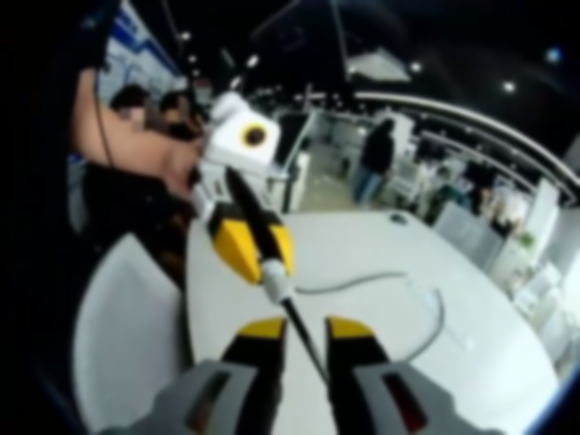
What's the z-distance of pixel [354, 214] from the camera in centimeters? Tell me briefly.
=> In camera coordinates, pixel [354, 214] has a depth of 87.1 centimetres.
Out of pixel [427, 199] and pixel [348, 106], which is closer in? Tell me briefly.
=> Of pixel [348, 106] and pixel [427, 199], the one nearer the lens is pixel [427, 199].
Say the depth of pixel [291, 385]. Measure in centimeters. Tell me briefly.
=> Measured from the camera, pixel [291, 385] is 23.0 centimetres away.
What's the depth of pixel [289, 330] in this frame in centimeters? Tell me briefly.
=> The estimated depth of pixel [289, 330] from the camera is 32.8 centimetres.
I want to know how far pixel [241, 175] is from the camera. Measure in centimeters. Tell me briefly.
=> The camera sees pixel [241, 175] at a depth of 18.5 centimetres.
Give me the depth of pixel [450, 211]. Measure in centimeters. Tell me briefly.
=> Pixel [450, 211] lies at roughly 87.1 centimetres from the camera.
